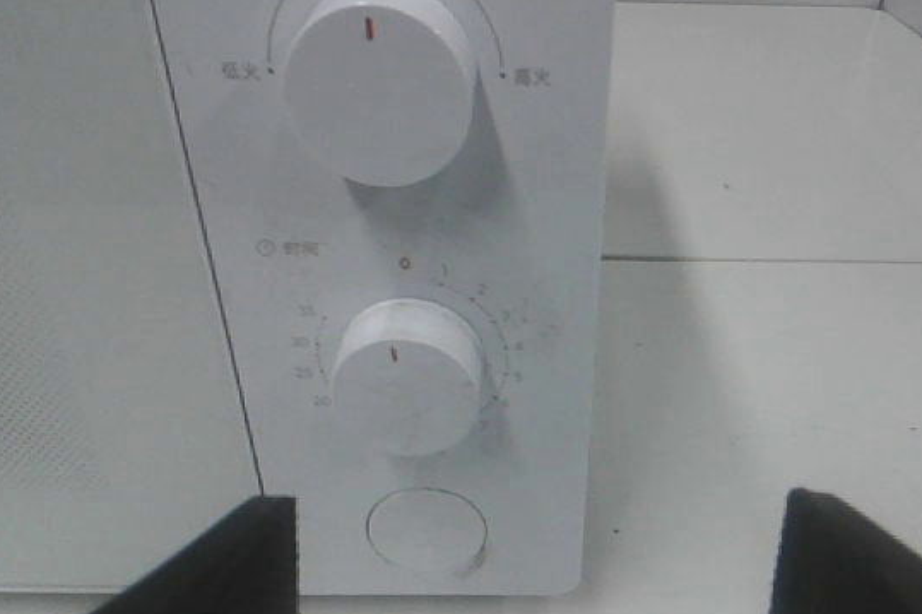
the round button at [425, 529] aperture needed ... 3.6 cm
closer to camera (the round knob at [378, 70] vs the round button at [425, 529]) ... The round knob
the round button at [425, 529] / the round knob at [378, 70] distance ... 14.2 cm
